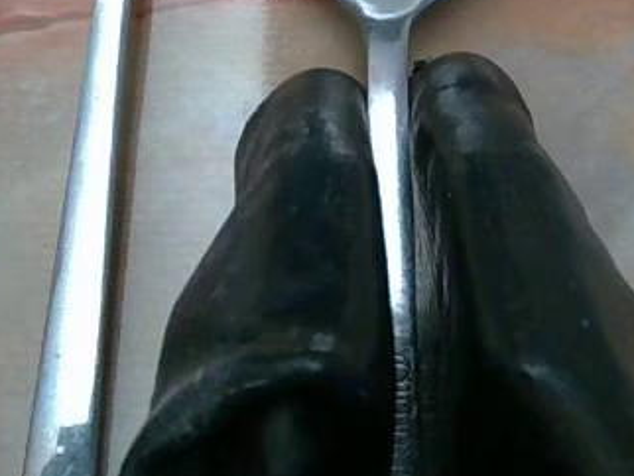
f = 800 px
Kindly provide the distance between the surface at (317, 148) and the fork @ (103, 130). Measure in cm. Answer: 3.4
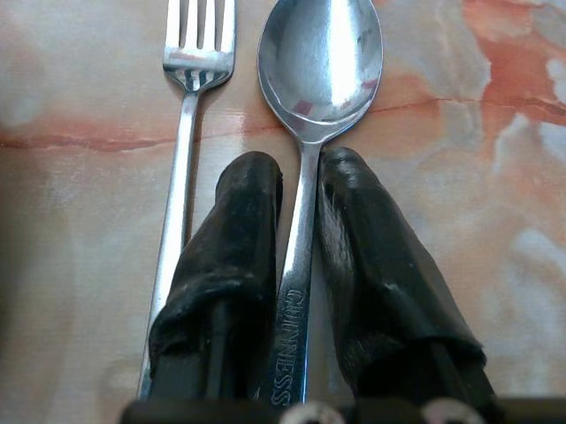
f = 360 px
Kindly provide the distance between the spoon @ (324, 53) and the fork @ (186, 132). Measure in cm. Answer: 5.3
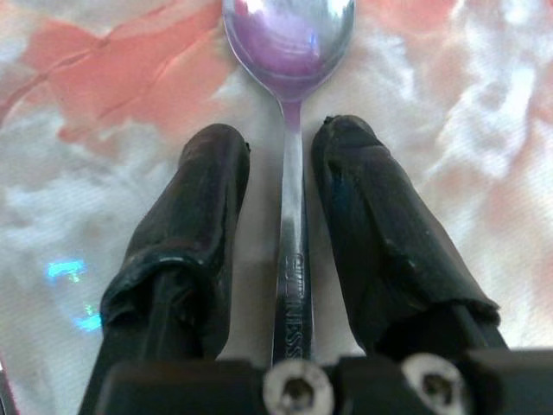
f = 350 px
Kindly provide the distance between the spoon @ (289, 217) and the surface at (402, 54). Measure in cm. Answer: 7.5
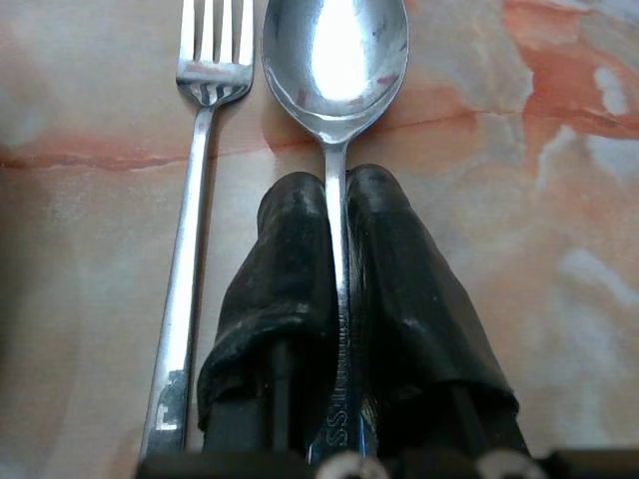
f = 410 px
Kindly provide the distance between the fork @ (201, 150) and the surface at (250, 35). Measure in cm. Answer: 4.5
